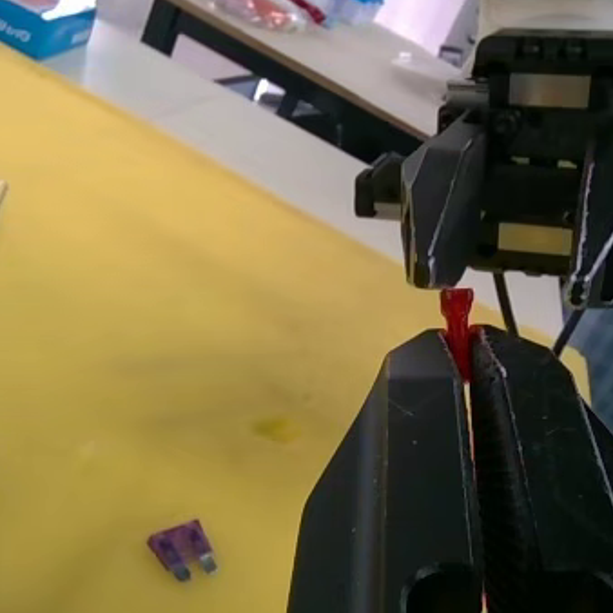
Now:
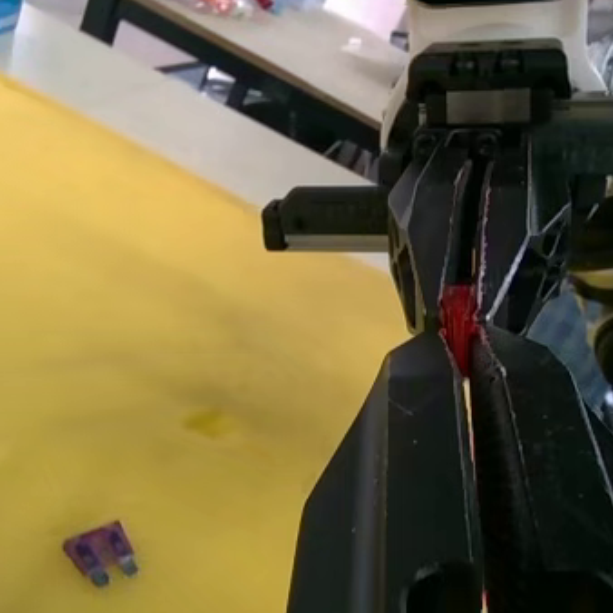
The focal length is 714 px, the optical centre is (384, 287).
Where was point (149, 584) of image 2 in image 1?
[228, 582]
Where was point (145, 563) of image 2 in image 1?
[223, 561]
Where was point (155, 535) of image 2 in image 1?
[230, 535]
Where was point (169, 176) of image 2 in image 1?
[234, 188]
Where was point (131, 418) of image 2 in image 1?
[205, 421]
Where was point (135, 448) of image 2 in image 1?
[210, 450]
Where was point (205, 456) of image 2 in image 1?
[275, 460]
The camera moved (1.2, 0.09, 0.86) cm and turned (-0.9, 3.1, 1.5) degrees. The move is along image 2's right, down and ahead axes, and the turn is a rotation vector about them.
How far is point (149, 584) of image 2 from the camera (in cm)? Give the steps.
In image 1: (228, 582)
Lens distortion: small
With the camera's turn undone = (228, 582) rotated by (0.9, -3.1, -1.5) degrees = (196, 577)
Shift in x = 196 − 149 = 47 px
Pixels from centre = 196 − 384 = -188 px
Depth = (focal length × move right − pixels from centre × move ahead) ÷ shift = (714 × 1.2 − (-188) × 0.86) ÷ 47 = (856.8 − (-161.68)) ÷ 47 = 1018.48 ÷ 47 = 21.7 cm
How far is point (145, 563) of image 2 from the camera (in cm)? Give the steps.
In image 1: (223, 561)
Lens distortion: small
With the camera's turn undone = (223, 561) rotated by (0.9, -3.1, -1.5) degrees = (190, 556)
Shift in x = 190 − 145 = 45 px
Pixels from centre = 190 − 384 = -194 px
Depth = (focal length × move right − pixels from centre × move ahead) ÷ shift = (714 × 1.2 − (-194) × 0.86) ÷ 45 = (856.8 − (-166.84)) ÷ 45 = 1023.64 ÷ 45 = 22.7 cm
